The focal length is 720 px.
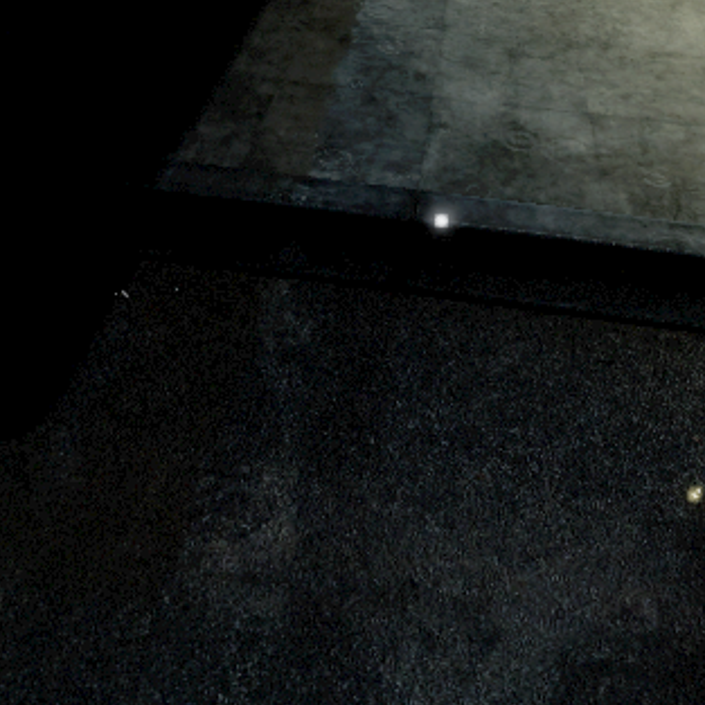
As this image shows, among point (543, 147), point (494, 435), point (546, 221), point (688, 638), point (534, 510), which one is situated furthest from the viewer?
point (543, 147)

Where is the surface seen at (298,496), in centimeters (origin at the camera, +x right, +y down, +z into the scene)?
(-26, 68, 366)

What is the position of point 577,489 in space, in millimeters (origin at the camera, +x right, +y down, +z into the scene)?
(1123, 657, 3729)

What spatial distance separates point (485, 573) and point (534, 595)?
229 millimetres

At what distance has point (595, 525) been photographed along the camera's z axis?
3613 millimetres

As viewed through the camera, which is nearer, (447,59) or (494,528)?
(494,528)

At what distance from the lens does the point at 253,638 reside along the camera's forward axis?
3.25 m

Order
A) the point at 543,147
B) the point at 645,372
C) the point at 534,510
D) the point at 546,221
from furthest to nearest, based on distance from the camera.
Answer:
1. the point at 543,147
2. the point at 546,221
3. the point at 645,372
4. the point at 534,510

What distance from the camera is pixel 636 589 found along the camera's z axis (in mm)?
3429

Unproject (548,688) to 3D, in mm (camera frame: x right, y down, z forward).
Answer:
(798, 1331, 3166)

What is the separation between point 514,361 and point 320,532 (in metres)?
1.51

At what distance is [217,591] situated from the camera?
133 inches

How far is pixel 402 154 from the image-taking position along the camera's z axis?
508 centimetres

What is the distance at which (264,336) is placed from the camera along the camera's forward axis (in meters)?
4.30

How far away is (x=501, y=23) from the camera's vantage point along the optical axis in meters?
6.51

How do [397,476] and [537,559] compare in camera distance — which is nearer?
[537,559]

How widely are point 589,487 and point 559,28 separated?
4721mm

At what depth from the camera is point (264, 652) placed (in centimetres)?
322

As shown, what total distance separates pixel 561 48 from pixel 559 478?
4.27 metres

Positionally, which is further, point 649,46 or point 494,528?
point 649,46

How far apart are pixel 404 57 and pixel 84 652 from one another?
4989 millimetres

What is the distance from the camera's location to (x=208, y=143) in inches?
201

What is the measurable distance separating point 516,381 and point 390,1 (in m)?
4.55
